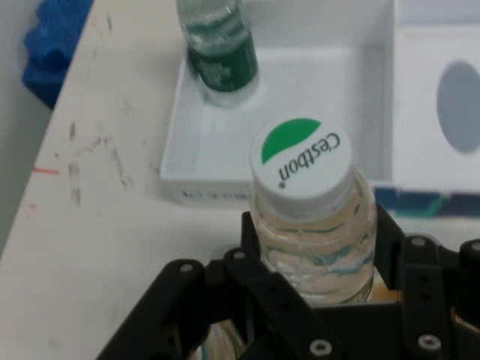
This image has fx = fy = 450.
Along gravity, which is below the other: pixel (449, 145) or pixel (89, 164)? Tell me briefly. Pixel (89, 164) is lower.
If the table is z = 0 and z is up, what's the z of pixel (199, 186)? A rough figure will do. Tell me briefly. It's 6 cm up.
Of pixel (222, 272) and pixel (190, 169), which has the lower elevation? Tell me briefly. It's pixel (190, 169).
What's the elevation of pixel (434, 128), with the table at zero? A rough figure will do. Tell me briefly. Its height is 7 cm.
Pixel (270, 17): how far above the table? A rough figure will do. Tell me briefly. Its height is 5 cm.
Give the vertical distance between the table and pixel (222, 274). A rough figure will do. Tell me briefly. It's 29 cm up.
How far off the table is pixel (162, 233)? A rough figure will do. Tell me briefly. Its height is 0 cm.
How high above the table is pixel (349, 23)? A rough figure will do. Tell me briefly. It's 4 cm up.
